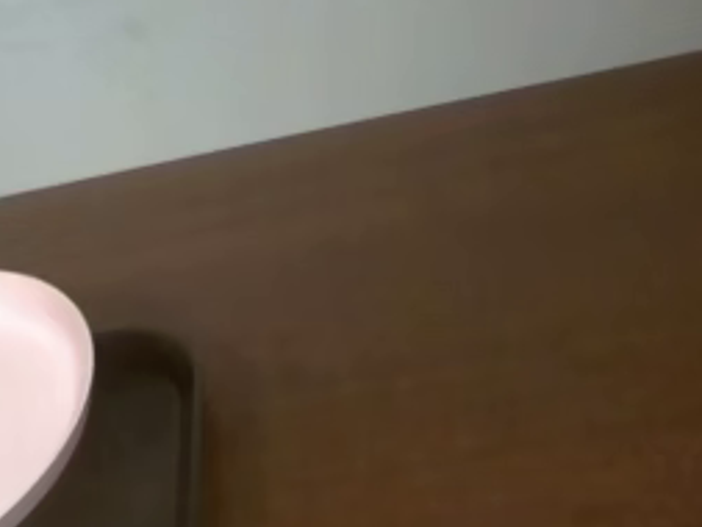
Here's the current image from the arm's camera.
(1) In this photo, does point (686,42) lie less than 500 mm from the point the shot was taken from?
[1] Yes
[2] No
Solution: 2
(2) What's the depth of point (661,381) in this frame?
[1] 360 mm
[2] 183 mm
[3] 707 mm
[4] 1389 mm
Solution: 1
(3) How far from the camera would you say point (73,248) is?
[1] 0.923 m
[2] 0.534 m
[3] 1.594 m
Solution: 2
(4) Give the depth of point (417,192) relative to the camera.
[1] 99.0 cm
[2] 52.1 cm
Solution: 2
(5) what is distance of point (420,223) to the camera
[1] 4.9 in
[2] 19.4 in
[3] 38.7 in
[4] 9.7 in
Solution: 2
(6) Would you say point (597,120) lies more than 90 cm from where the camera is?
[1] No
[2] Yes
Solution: 1
